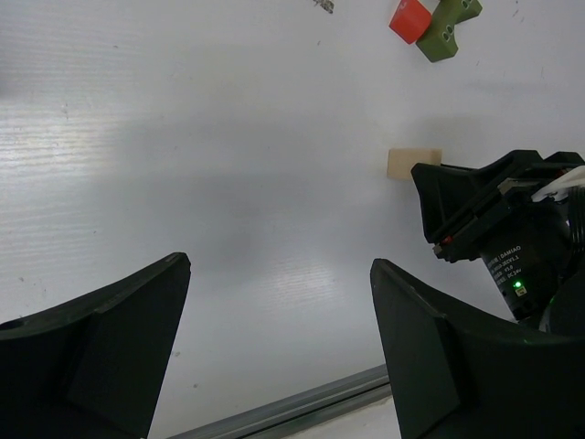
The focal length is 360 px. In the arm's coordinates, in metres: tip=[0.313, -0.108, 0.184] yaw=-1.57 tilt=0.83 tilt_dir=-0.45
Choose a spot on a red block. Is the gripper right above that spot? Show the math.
Red block: pixel (409, 19)
Where the gripper would land: (199, 213)
Offset right in the picture ≈ 0.199 m
Offset up in the picture ≈ 0.179 m
Picture right, in the arm's axes = (cos(yaw), sin(yaw)) = (cos(-1.57), sin(-1.57)) = (0.001, -1.000)
Picture up, in the arm's axes = (-sin(yaw), cos(yaw)) = (1.000, 0.001)
Move = offset right · picture right + offset up · picture up = 0.199 · (0.001, -1.000) + 0.179 · (1.000, 0.001) = (0.179, -0.199) m
Target = tip + move = (0.313, -0.108) + (0.179, -0.199) = (0.492, -0.307) m
Length of the move = √(0.179² + (-0.199)²) = 0.268 m
Lined up (within 0.02 m)? 0.268 ≥ 0.02, so no
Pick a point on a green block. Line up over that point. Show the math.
Green block: pixel (449, 28)
Where the gripper would land: (199, 213)
Offset right in the picture ≈ 0.237 m
Offset up in the picture ≈ 0.172 m
Picture right, in the arm's axes = (cos(yaw), sin(yaw)) = (cos(-1.57), sin(-1.57)) = (0.001, -1.000)
Picture up, in the arm's axes = (-sin(yaw), cos(yaw)) = (1.000, 0.001)
Move = offset right · picture right + offset up · picture up = 0.237 · (0.001, -1.000) + 0.172 · (1.000, 0.001) = (0.172, -0.237) m
Target = tip + move = (0.313, -0.108) + (0.172, -0.237) = (0.485, -0.345) m
Length of the move = √(0.172² + (-0.237)²) = 0.293 m
Lined up before the move (within 0.02 m)? 0.293 ≥ 0.02, so no
